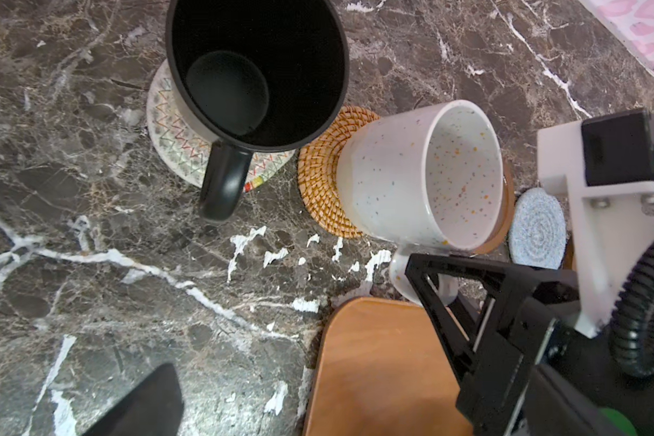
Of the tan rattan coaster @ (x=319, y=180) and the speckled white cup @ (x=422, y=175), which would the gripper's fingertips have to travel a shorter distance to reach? speckled white cup
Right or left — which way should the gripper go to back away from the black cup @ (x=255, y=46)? right
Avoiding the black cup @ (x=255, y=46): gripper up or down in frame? down
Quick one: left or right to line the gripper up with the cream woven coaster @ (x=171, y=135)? left
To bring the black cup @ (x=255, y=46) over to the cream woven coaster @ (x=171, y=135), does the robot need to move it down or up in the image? down
